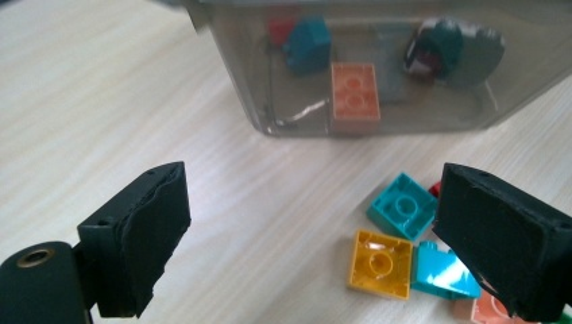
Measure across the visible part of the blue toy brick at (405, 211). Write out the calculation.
Actual size ≈ 3.3 cm
Endpoints: (384, 190), (424, 230)
Size in the image = √((424 − 384)² + (230 − 190)²) = 57 px
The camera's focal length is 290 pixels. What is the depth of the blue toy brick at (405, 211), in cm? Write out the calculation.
Depth = focal length × actual size ÷ size in the image = 290 × 3.3 ÷ 57 = 16.8 cm
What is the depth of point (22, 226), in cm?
20.3
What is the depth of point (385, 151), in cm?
21.9
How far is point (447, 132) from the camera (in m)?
0.224
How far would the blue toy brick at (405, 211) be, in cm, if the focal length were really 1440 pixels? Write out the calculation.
Depth = focal length × actual size ÷ size in the image = 1440 × 3.3 ÷ 57 = 83.4 cm
